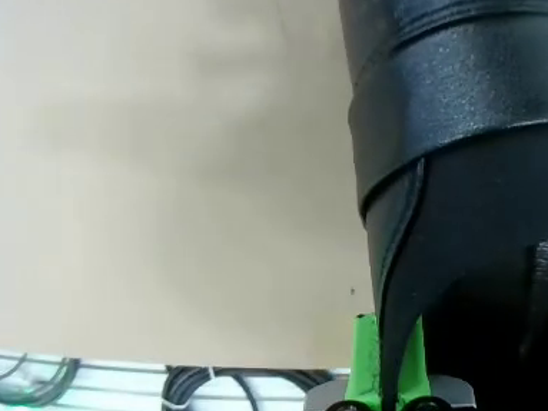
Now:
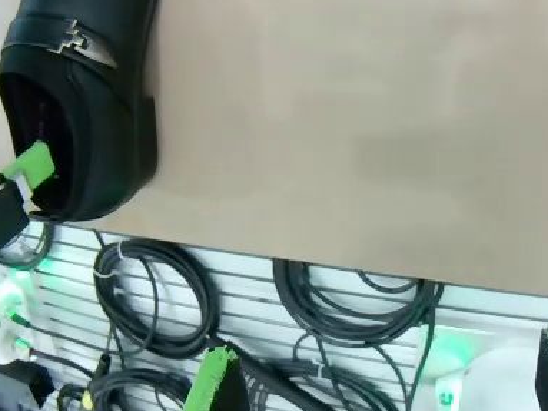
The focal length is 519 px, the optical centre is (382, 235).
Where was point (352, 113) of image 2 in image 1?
out of view
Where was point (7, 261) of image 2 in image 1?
[4, 397]
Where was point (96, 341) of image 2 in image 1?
out of view
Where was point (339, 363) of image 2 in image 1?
out of view
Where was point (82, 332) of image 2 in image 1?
out of view
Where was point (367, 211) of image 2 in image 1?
out of view
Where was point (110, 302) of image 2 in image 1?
out of view
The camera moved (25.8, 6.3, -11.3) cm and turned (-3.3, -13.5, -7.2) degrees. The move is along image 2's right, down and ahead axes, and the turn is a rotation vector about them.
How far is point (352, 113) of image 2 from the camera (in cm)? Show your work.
Same point in image 1: out of view, so can't triangulate
Estimated depth ≈ 32.0 cm
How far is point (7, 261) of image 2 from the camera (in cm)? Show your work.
Same point in image 1: (4, 397)
Lens distortion: too large to triangulate
Estimated depth ≈ 64.3 cm
